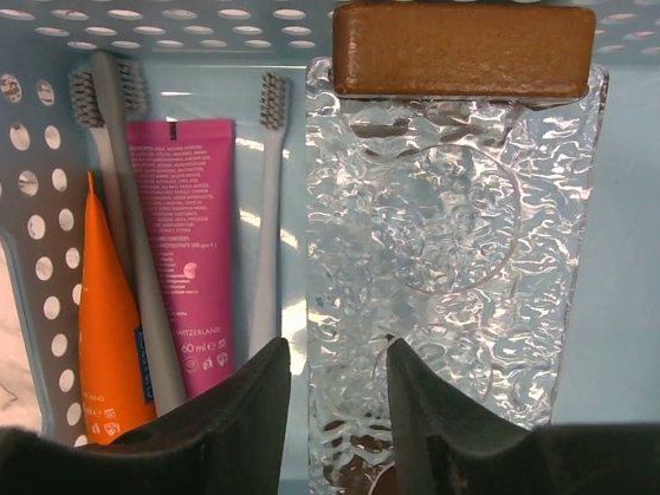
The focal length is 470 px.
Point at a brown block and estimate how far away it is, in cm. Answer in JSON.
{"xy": [463, 50], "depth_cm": 10.2}
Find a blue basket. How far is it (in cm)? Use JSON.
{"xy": [648, 177], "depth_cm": 18.7}
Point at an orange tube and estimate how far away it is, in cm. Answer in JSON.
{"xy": [107, 319], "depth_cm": 16.6}
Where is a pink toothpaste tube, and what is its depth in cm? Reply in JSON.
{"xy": [193, 236], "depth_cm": 17.9}
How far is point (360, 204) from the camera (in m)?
0.124
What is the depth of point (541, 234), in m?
0.125
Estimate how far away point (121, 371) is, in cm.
17.1
